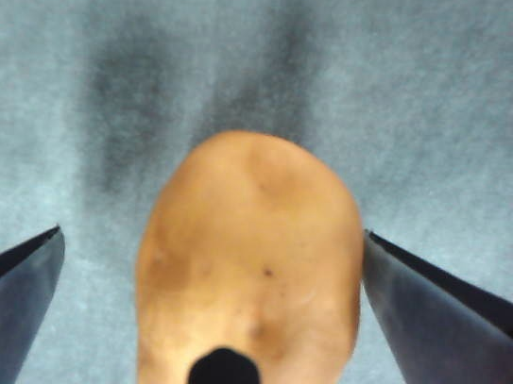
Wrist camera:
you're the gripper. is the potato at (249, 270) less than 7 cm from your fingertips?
Yes

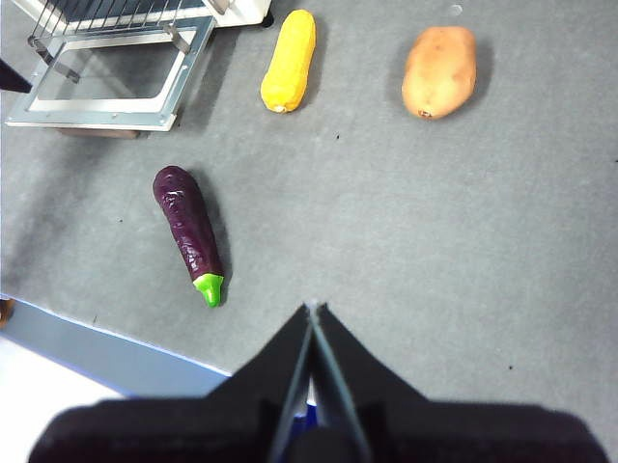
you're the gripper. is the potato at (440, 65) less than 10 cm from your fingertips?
No

